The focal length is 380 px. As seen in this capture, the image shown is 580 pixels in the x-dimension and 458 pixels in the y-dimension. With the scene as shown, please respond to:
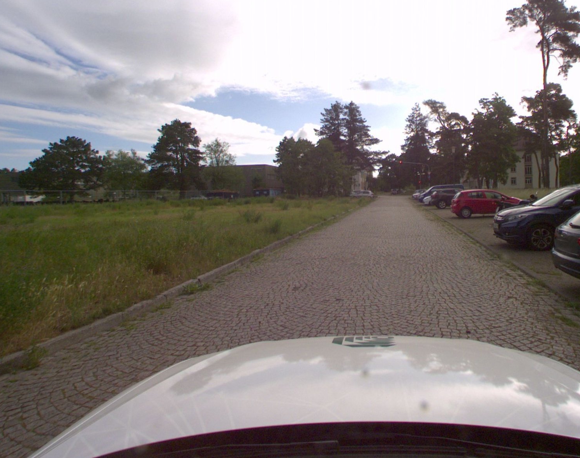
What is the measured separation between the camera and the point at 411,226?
1432 cm

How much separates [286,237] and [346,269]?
18.9ft

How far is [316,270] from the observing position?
7.52 m

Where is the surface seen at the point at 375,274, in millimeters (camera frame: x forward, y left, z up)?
(6960, -1615, -836)

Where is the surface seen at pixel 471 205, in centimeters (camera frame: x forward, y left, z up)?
(1813, -933, 113)

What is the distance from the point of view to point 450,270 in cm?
688

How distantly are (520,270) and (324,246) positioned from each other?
511 centimetres

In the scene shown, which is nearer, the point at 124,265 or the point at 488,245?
the point at 124,265

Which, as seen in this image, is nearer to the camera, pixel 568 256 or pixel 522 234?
pixel 568 256

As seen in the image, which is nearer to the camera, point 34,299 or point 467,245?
point 34,299

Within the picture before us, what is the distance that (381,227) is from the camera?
14481 millimetres

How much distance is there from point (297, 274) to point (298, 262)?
3.96ft

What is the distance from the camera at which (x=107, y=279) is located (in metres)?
6.43

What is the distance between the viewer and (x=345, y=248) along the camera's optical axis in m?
9.88

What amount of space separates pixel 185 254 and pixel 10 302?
377cm

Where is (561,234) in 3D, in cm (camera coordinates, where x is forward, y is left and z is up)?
(508, -408, -10)

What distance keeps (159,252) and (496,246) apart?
7.94 m

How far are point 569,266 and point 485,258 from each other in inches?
127

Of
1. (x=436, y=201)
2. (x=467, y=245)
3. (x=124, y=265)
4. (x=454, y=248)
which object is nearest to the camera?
(x=124, y=265)

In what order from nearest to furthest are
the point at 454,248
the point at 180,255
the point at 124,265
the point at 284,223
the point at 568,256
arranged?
1. the point at 568,256
2. the point at 124,265
3. the point at 180,255
4. the point at 454,248
5. the point at 284,223

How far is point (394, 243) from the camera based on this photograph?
1020cm

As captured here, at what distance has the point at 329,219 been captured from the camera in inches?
795

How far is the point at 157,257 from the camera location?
8.00 metres
